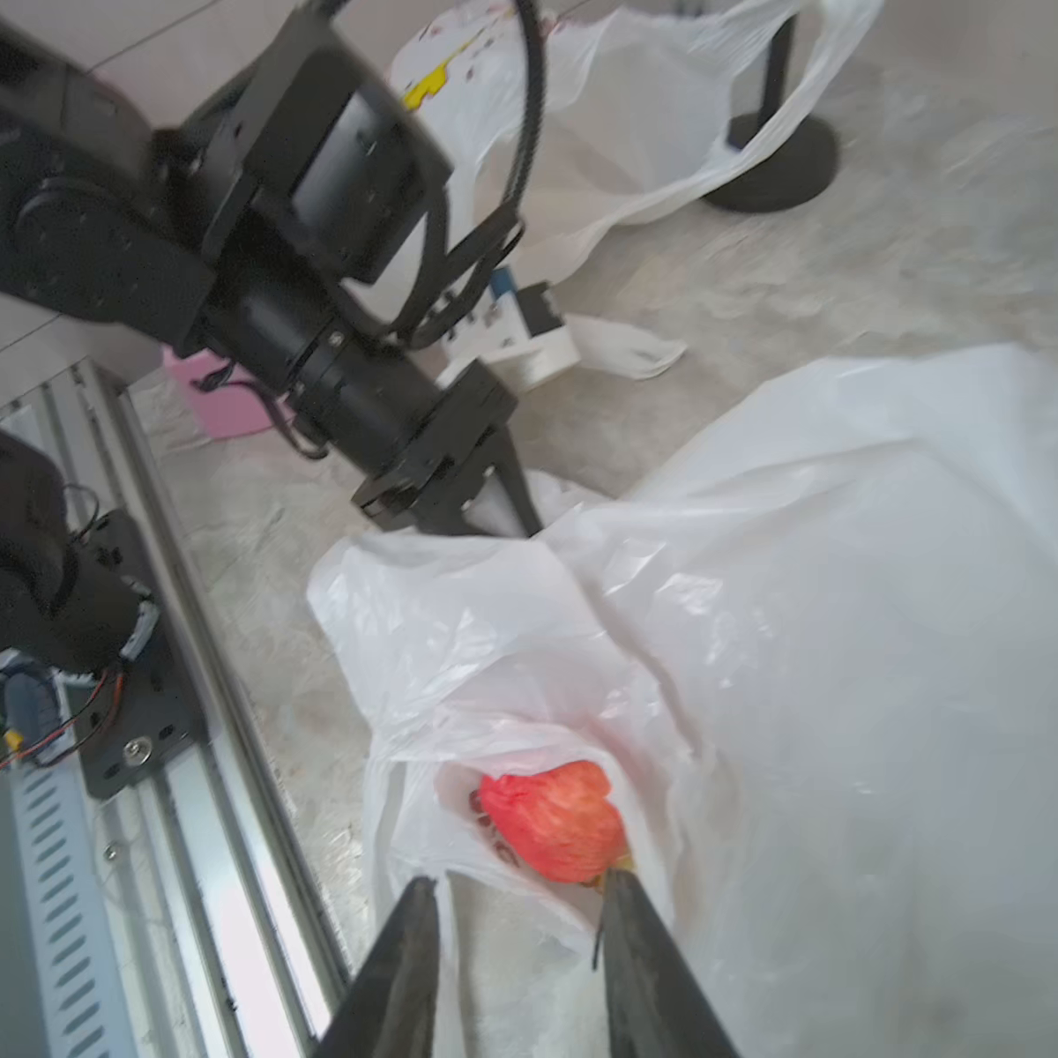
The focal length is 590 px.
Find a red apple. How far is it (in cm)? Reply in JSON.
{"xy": [554, 820], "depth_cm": 21.9}
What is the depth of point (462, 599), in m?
0.221
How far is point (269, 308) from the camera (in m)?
0.231
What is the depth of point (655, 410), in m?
0.396
